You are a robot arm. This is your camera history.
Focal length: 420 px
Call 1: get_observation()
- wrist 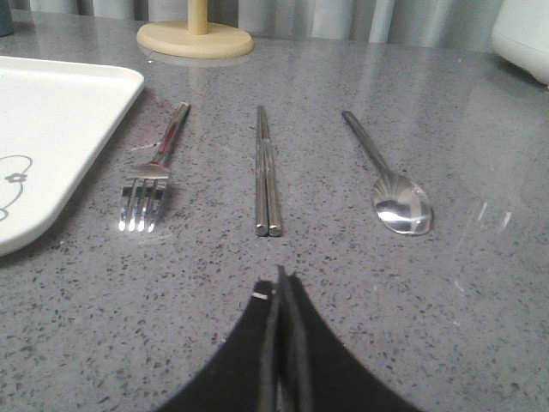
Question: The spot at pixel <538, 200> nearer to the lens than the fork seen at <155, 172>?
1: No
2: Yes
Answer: 1: No

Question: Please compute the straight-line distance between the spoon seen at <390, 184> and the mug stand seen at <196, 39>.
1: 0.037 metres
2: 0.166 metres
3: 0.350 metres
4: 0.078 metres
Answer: 3: 0.350 metres

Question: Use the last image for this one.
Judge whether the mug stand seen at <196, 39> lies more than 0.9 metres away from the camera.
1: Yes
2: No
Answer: 2: No

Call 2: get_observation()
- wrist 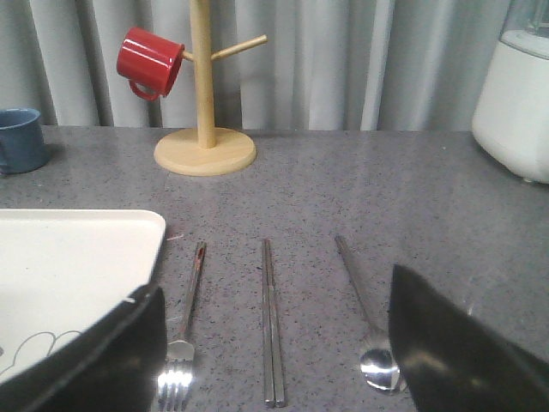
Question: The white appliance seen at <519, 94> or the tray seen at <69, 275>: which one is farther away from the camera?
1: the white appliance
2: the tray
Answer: 1: the white appliance

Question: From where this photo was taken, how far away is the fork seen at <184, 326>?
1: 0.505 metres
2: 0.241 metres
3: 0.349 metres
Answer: 3: 0.349 metres

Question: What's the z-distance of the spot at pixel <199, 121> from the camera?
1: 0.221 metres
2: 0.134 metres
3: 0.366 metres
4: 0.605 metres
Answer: 4: 0.605 metres

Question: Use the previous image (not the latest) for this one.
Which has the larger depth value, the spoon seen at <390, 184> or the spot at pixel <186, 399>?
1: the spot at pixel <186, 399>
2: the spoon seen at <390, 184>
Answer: 2: the spoon seen at <390, 184>

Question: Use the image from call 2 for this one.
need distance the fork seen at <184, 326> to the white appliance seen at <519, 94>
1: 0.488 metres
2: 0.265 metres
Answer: 1: 0.488 metres

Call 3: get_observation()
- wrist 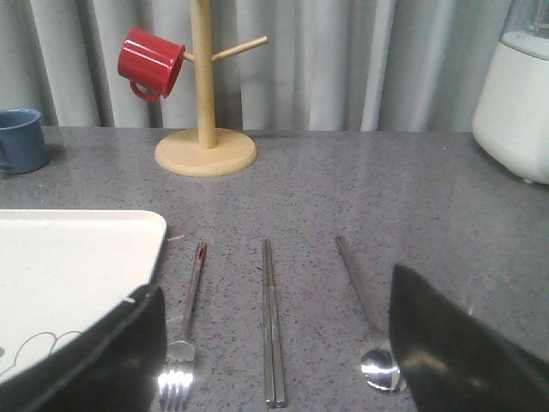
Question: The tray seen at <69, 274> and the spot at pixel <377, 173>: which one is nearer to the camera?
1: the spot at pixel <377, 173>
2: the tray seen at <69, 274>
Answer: 2: the tray seen at <69, 274>

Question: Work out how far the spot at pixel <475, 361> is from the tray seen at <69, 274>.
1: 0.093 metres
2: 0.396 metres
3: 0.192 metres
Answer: 2: 0.396 metres

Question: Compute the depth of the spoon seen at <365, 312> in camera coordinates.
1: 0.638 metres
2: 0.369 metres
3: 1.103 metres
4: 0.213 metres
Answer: 2: 0.369 metres

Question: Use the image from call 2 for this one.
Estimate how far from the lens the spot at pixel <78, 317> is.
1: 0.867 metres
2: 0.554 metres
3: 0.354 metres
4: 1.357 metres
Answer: 3: 0.354 metres

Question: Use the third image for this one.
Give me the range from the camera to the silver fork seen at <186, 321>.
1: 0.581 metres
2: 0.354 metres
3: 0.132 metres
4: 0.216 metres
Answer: 2: 0.354 metres

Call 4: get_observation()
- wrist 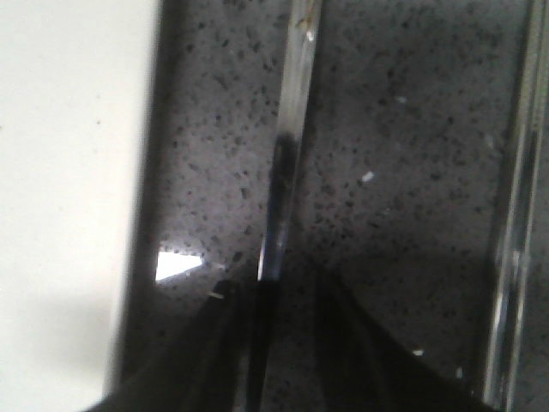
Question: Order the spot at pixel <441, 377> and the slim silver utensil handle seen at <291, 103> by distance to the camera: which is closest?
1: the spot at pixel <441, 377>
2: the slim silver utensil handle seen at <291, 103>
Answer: 1: the spot at pixel <441, 377>

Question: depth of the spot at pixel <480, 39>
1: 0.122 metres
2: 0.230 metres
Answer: 1: 0.122 metres

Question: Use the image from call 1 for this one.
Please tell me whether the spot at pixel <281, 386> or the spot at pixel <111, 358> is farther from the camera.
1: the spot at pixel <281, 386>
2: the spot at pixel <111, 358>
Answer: 2: the spot at pixel <111, 358>

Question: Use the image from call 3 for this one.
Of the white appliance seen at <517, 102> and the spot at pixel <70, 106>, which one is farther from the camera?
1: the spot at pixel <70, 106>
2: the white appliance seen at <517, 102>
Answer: 1: the spot at pixel <70, 106>

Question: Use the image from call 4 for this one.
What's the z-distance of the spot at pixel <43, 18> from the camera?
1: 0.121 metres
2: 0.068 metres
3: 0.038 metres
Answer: 1: 0.121 metres

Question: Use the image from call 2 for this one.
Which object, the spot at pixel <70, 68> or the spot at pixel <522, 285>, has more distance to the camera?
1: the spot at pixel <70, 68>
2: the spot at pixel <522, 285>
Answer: 1: the spot at pixel <70, 68>

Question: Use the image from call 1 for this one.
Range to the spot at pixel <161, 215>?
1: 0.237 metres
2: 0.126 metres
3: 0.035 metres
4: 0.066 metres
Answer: 1: 0.237 metres

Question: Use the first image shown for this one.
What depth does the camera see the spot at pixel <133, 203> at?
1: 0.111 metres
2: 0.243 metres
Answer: 2: 0.243 metres

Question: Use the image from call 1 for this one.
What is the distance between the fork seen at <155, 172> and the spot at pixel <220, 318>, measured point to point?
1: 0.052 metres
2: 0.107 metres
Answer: 2: 0.107 metres

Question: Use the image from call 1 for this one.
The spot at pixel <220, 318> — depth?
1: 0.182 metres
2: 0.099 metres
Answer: 1: 0.182 metres

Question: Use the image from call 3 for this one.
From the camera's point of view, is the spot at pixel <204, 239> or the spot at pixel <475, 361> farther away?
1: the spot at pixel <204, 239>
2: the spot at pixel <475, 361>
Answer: 1: the spot at pixel <204, 239>

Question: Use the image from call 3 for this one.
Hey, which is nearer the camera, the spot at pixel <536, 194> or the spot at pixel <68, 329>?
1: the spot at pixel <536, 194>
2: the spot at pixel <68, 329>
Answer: 2: the spot at pixel <68, 329>

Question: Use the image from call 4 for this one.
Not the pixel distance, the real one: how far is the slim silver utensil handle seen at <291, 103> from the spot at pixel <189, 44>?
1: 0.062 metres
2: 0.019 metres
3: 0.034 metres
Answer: 3: 0.034 metres

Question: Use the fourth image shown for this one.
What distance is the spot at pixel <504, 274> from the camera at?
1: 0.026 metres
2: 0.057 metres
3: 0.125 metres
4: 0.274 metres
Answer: 3: 0.125 metres

